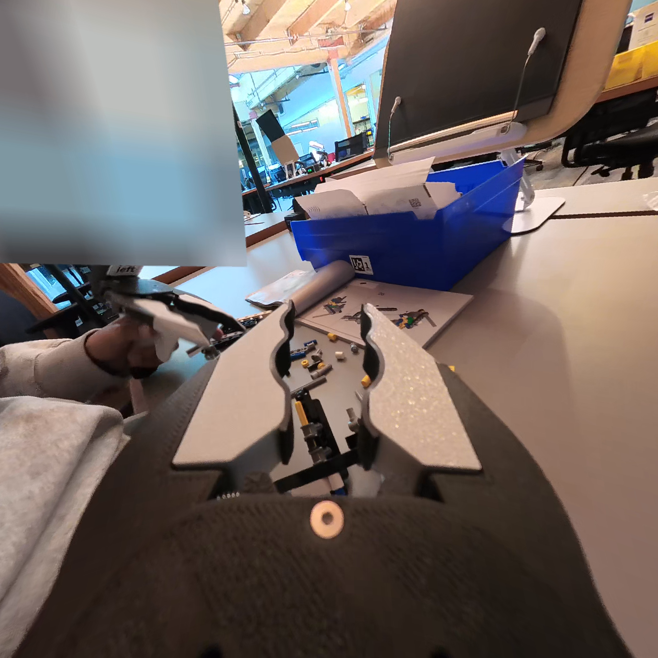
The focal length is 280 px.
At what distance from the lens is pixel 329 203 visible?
0.375 m

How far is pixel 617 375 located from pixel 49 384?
1.707 feet

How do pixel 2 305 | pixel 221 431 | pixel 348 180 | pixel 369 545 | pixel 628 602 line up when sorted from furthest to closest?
1. pixel 2 305
2. pixel 348 180
3. pixel 628 602
4. pixel 221 431
5. pixel 369 545

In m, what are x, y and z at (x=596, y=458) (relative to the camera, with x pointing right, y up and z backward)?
(0.145, -0.070, -0.150)

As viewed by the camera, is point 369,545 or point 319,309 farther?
point 319,309

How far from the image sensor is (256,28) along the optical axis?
16.318 feet

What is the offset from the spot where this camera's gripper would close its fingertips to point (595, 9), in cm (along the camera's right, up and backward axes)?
(26.3, 30.1, -12.0)

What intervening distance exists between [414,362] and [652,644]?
133mm

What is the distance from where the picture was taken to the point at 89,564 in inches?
1.87

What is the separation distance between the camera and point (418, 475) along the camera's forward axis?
64 millimetres

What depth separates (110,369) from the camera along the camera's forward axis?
33.6 cm

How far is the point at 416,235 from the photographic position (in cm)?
30.6

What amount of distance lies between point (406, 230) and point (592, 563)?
0.942 feet

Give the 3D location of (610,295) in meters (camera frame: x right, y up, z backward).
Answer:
(0.253, 0.030, -0.248)

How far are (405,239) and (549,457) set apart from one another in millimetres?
244

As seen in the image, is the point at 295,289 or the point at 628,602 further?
the point at 295,289

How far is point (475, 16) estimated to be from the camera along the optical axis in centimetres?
36.0

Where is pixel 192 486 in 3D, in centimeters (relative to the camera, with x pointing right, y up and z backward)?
(-2.9, -3.3, -5.9)

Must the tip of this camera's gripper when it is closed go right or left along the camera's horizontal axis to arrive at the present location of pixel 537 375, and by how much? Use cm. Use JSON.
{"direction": "right", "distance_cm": 15.3}

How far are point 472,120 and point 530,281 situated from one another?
243 millimetres

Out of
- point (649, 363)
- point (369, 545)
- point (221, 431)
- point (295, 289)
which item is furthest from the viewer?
point (295, 289)

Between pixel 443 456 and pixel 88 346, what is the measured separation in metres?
0.398

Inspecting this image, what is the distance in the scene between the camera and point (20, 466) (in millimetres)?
179

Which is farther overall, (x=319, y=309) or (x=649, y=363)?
(x=319, y=309)

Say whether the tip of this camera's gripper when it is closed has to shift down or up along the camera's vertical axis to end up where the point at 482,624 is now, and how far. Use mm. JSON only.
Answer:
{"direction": "down", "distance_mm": 56}

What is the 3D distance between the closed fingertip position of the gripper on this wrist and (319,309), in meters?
0.234

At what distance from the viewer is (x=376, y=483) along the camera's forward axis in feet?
0.565
